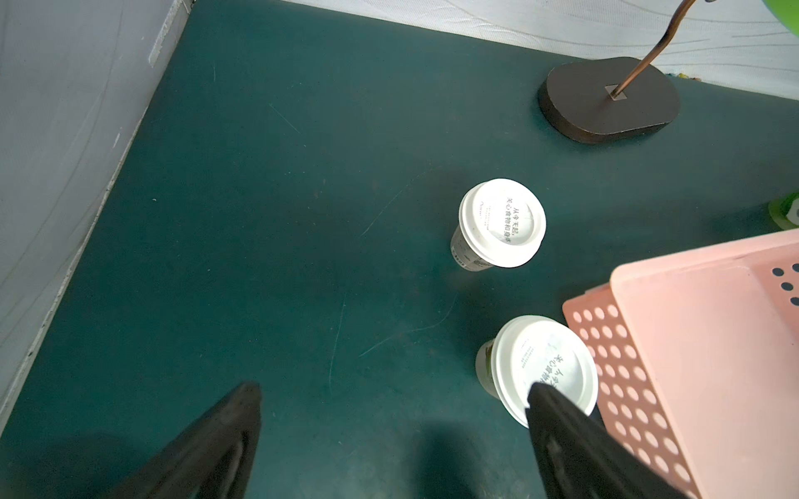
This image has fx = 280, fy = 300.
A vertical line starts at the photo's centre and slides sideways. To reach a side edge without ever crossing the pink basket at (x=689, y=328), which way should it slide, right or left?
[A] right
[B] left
[B]
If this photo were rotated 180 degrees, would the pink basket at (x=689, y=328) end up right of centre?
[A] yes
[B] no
[B]
